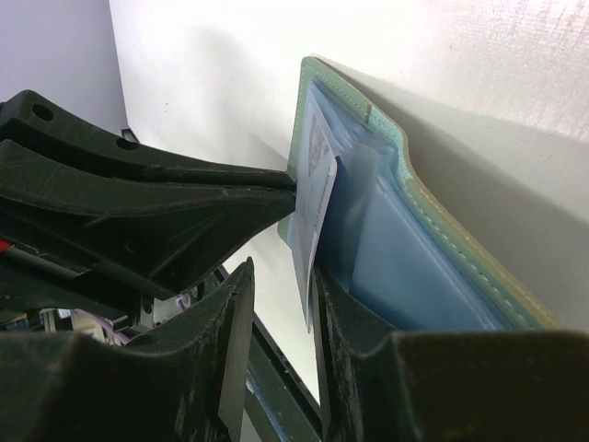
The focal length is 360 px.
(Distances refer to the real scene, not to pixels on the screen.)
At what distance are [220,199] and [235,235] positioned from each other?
29 mm

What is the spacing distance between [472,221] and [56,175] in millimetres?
144

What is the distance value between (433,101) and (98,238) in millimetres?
138

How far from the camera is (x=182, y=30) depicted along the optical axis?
28.6 cm

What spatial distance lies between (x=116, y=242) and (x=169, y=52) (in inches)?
9.36

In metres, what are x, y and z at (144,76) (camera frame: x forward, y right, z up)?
(0.421, -0.179, 0.172)

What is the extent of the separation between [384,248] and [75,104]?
65.2 cm

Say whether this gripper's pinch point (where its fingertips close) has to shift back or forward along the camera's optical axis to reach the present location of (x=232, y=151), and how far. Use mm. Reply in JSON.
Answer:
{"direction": "forward", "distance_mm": 109}

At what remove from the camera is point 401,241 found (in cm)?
10.4

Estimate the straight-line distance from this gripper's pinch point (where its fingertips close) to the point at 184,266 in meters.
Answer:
0.065

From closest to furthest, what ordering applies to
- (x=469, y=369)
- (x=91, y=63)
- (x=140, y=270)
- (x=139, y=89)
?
1. (x=469, y=369)
2. (x=140, y=270)
3. (x=139, y=89)
4. (x=91, y=63)

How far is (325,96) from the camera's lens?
0.465 feet

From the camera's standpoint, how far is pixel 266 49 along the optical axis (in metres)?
0.190

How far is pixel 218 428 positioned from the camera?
8.0cm

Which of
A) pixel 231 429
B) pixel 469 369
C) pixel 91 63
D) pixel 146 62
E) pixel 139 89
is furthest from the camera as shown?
pixel 91 63

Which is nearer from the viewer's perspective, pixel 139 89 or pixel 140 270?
pixel 140 270

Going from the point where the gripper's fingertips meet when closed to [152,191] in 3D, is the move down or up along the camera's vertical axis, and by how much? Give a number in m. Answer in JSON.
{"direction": "up", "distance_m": 0.033}

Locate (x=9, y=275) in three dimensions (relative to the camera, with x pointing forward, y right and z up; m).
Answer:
(0.134, -0.108, -0.020)

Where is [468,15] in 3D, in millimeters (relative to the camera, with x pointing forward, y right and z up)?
(99, 48, 58)

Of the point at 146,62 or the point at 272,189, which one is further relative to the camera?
the point at 146,62

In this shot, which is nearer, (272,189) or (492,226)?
(492,226)

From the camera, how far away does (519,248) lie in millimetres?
102

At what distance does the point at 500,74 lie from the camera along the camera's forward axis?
9.6cm

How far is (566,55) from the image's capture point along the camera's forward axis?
0.272ft

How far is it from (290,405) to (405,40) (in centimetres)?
26.8

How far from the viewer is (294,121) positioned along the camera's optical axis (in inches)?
7.19

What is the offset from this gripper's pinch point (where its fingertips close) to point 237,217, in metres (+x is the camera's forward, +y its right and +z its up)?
(0.026, -0.023, 0.022)
